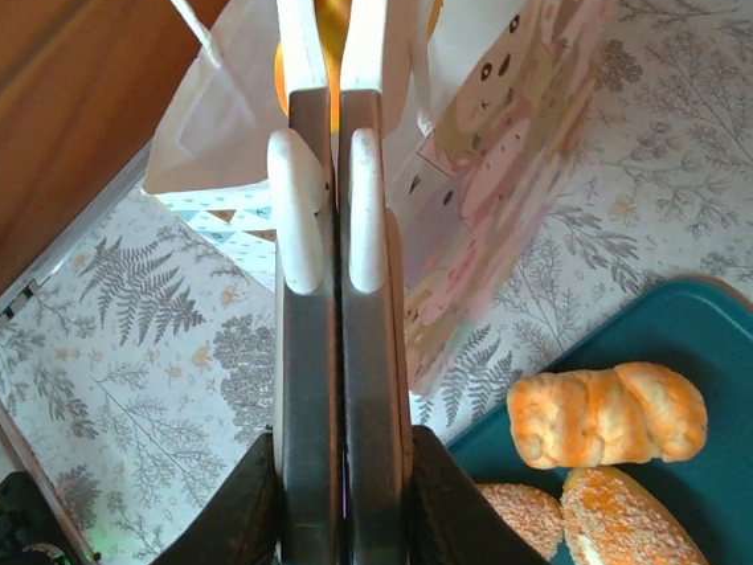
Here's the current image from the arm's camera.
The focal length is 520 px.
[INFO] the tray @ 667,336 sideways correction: 9 in to the right
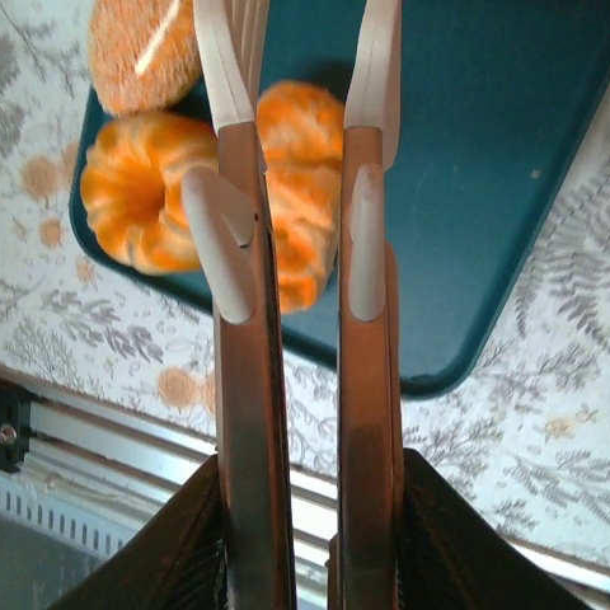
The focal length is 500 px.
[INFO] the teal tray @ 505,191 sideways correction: 4 in to the right
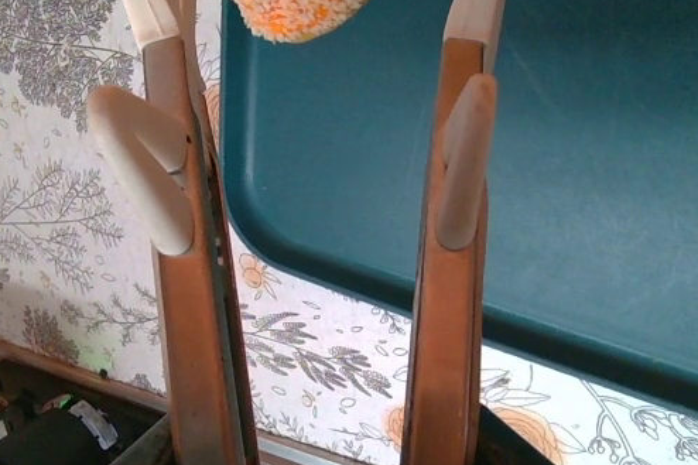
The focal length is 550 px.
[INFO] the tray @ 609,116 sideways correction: 3 in to the right
